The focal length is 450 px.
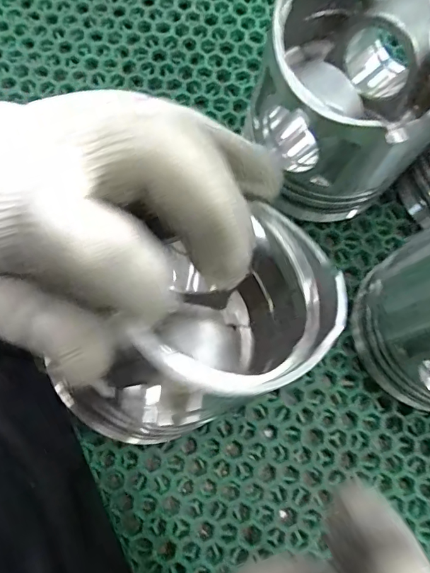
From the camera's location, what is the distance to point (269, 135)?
231 mm

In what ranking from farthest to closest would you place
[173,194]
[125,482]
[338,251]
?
[338,251]
[125,482]
[173,194]

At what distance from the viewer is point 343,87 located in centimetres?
22.9

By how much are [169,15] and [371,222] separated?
18.8 centimetres

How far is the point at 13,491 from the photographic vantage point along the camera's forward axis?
31.5 cm

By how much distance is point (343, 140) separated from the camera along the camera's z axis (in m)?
0.21

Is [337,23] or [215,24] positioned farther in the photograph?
[215,24]

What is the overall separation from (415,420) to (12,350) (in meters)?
0.32

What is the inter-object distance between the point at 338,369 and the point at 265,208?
0.351ft

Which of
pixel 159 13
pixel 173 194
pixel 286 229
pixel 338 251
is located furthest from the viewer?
pixel 159 13

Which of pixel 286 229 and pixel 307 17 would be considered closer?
pixel 286 229

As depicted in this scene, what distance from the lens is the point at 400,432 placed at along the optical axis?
243 mm

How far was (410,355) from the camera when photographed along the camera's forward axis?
0.21m

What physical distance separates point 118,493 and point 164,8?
0.30m

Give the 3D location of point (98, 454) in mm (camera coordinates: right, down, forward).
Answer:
(-61, 88, 221)

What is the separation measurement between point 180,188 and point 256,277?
9.3cm

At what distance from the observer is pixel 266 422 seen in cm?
23.7

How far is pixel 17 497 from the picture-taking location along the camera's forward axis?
1.030ft

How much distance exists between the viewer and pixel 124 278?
0.387 ft

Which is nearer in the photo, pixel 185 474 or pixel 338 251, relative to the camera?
pixel 185 474

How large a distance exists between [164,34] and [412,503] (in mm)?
317

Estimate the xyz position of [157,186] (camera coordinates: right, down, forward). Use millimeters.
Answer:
(-16, -26, 123)

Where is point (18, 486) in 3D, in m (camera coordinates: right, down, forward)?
(-0.154, 0.157, 0.321)
